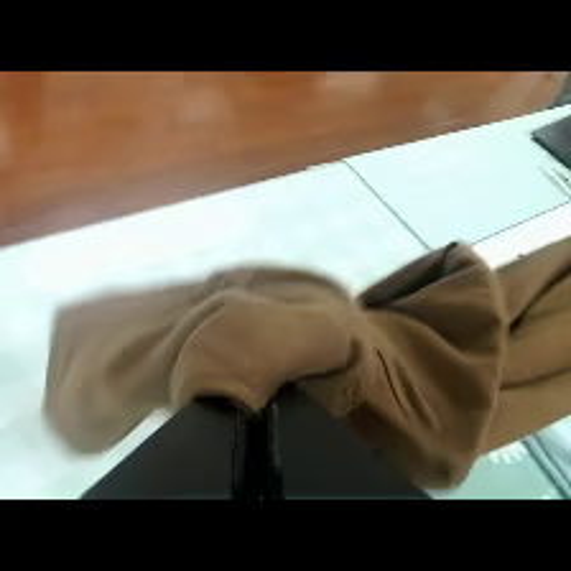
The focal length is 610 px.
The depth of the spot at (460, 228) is 1.08 m.
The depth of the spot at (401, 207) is 1.06 m.
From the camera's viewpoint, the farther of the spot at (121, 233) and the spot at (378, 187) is the spot at (378, 187).
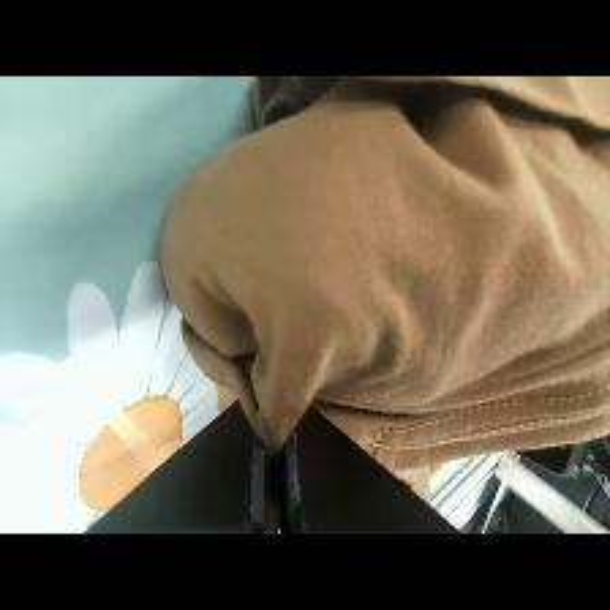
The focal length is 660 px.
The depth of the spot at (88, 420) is 0.17 m.
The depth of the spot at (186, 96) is 0.16 m.
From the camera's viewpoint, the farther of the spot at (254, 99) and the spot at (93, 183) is the spot at (254, 99).
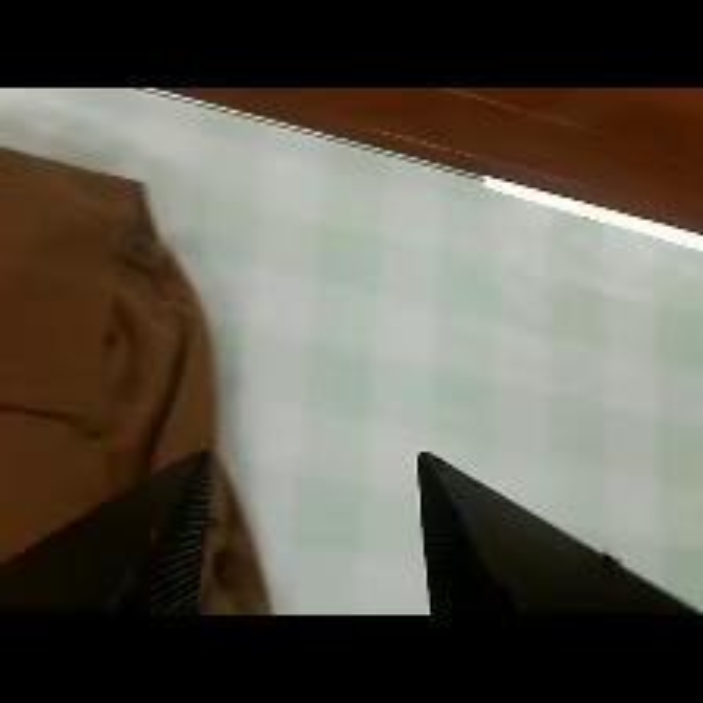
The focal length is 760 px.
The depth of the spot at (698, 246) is 0.51 m.
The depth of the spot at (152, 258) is 0.40 m.
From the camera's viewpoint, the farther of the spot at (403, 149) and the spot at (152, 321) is the spot at (403, 149).
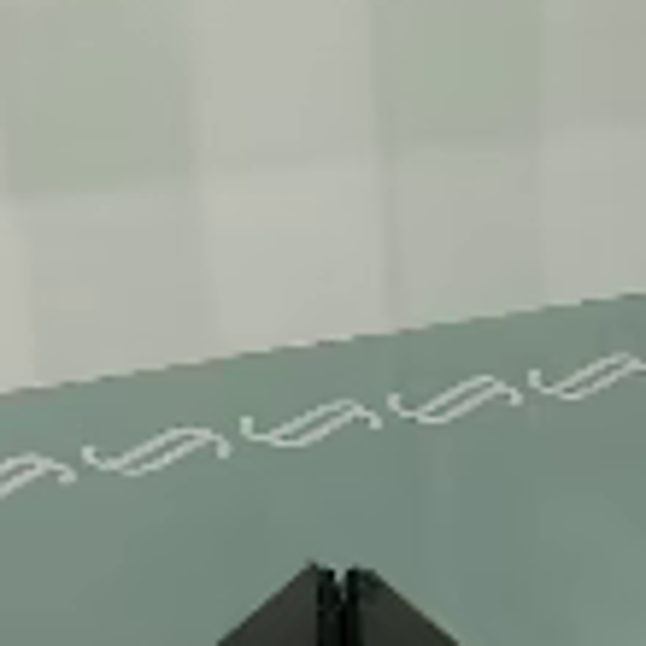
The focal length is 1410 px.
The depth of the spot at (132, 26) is 0.29 m.
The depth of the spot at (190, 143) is 0.29 m.
